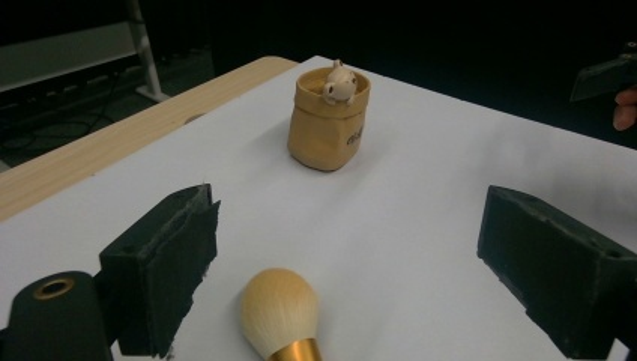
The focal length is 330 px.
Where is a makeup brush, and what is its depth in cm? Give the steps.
Pixel: (280, 300)
Edges: (241, 314), (317, 314)
Apparent size = 317 - 241 = 76 px
Physical size ~ 4.5 cm
Depth = focal length * physical size / apparent size = 330 * 4.5 / 76 = 19.5 cm
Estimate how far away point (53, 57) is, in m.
1.35
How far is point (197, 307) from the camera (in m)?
0.21
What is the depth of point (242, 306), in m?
0.19
